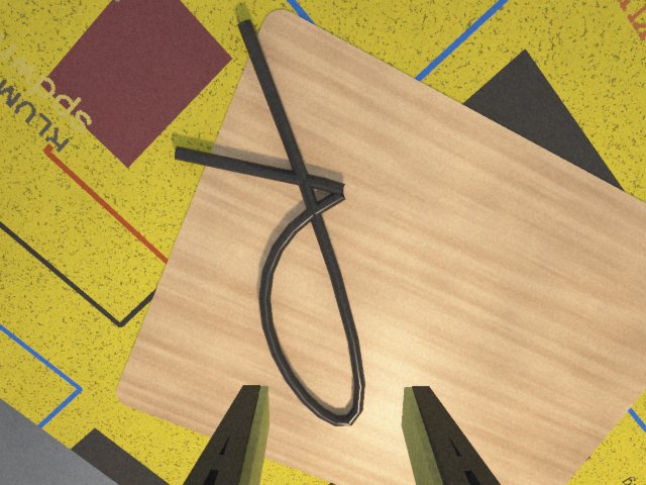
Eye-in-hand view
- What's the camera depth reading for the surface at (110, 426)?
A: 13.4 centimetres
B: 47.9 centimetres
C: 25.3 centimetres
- C
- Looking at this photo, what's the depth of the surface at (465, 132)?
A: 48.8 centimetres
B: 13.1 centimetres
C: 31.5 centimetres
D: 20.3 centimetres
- D
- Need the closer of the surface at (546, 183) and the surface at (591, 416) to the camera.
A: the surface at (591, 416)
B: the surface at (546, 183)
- B
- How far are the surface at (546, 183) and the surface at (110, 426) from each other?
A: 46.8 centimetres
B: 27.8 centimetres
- B
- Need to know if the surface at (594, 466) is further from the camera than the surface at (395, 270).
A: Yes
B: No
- A
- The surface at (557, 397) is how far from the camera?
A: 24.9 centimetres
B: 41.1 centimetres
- A
